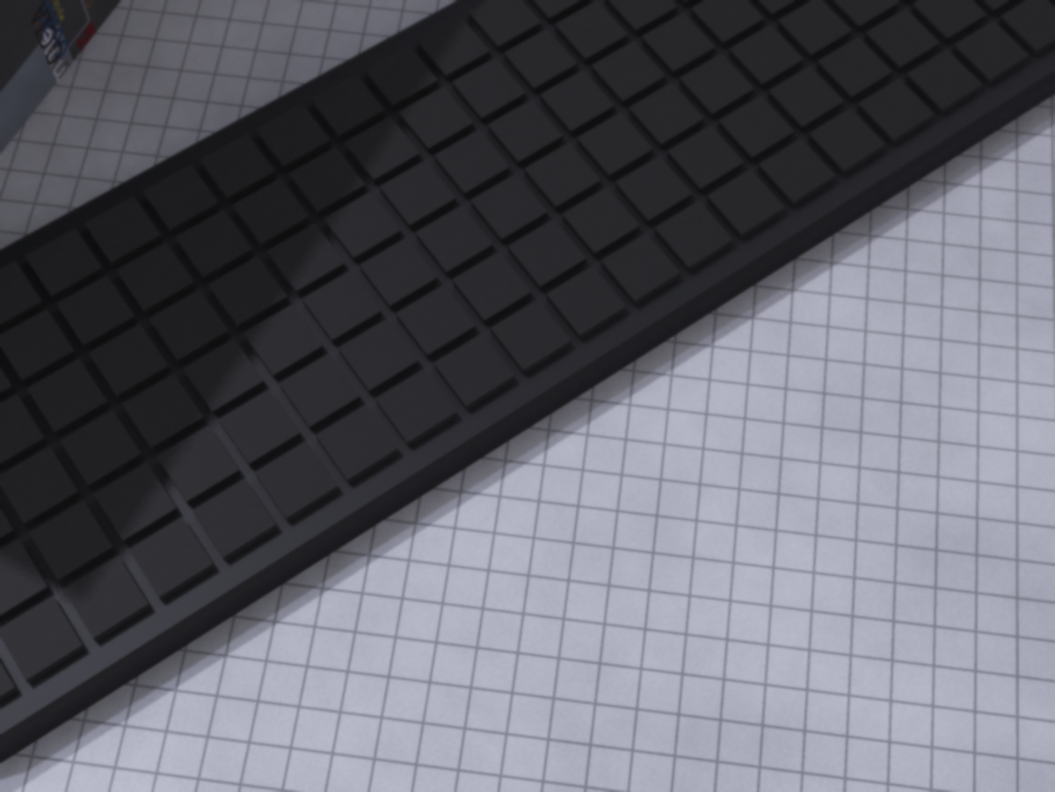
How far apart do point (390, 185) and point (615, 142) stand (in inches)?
2.65

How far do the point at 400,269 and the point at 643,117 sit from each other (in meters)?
0.09

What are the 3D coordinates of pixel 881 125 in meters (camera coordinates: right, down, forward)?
(0.105, -0.080, 0.482)

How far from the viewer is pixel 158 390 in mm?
443

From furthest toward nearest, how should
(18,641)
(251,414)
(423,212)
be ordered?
(423,212) > (251,414) > (18,641)

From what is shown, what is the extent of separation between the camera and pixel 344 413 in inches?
17.45

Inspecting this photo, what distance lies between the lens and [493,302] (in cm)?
45.5

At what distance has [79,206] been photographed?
0.47 meters

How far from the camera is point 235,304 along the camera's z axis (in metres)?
0.46

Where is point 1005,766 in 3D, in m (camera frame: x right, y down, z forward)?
(0.122, 0.094, 0.415)

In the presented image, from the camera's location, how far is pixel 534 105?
0.48 metres

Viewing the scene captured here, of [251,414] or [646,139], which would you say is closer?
[251,414]

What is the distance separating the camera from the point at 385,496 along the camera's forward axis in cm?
43.3

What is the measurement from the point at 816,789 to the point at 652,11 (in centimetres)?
23.8

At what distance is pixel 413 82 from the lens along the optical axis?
489 mm

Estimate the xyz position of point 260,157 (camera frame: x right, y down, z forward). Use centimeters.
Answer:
(-7.8, -7.0, 47.7)

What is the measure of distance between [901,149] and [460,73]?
0.440 ft

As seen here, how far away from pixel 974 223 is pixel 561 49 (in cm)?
13.5

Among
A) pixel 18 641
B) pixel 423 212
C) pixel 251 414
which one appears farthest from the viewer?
pixel 423 212

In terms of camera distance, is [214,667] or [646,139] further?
[646,139]

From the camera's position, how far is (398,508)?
44.2cm

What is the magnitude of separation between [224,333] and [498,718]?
130 mm
